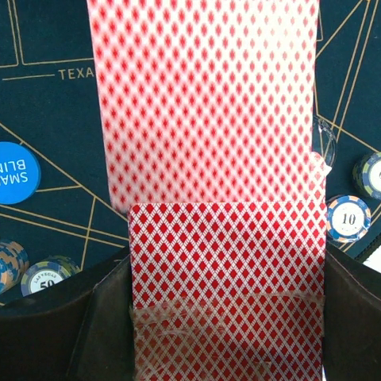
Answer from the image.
How far off is the spot at pixel column 337, row 287 from the top card near column 202, row 104? In mm, please. No need to be exact.
Answer:
67
How far off is the spot at pixel column 278, row 238 from the spot at pixel column 21, row 331? In mm, please. No need to be exact.
Answer:
73
How far off is the spot at pixel column 250, row 338 from the spot at pixel column 362, row 75? In mm, please. No need to be exact.
Answer:
262
How far off is the spot at pixel column 54, row 93 from the spot at pixel column 194, row 62? In mm, please. No need to be exact.
Answer:
229
Depth estimate for the spot at pixel column 21, row 331, please. In mm, please. No need to be exact.
Answer:
54
how about the spot at pixel column 250, row 338, is it farther than 40 millimeters from the camera
Write 1 for yes and 0 for no.
Answer:
1
